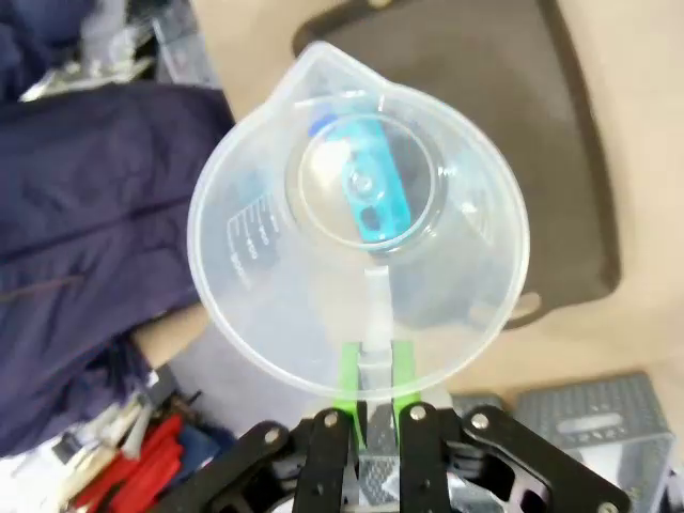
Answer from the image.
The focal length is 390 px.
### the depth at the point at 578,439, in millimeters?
356

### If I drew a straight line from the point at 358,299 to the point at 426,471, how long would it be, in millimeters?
92

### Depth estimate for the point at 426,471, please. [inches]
3.2

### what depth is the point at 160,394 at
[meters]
2.522

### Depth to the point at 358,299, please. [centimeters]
16.6

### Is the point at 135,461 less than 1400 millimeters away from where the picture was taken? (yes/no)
no

